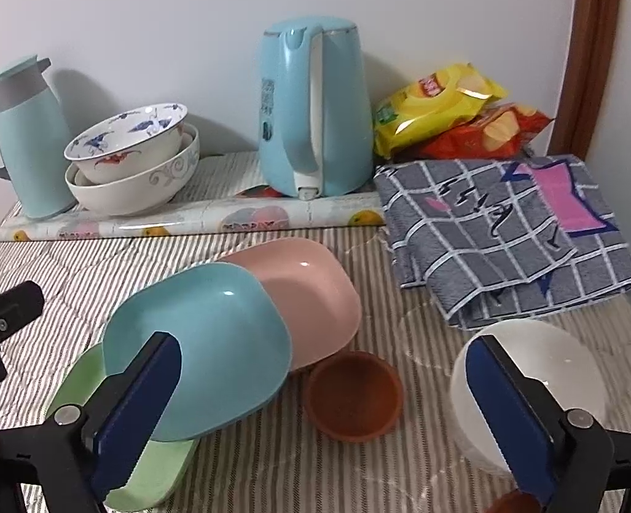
1. What's the depth of the point at column 360, row 401 in this frame in inches? Round it.
About 11 inches
2. Where along the depth axis is the point at column 353, row 269, counting from the camera in inches? Round it.
About 15 inches
3. Now find how far the point at column 239, row 230 is from the point at column 333, row 176. Answer in inches. Round it.
About 5 inches
